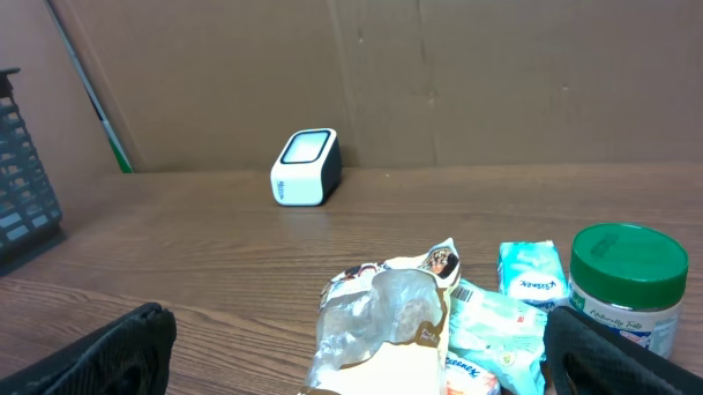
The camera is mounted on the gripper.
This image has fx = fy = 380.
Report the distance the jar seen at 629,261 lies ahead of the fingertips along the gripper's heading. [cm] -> Approximately 12.9 cm.
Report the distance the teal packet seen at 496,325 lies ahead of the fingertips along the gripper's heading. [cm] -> Approximately 14.8 cm.
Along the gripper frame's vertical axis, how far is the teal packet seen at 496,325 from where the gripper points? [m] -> Down: 0.147 m.
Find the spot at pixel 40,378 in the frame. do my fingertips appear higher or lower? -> Higher.
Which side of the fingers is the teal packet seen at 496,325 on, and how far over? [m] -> Right: 0.101 m.
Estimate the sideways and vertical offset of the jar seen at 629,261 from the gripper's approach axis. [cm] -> Right: 17.1 cm / down: 7.4 cm.
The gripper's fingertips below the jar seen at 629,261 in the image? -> Yes.
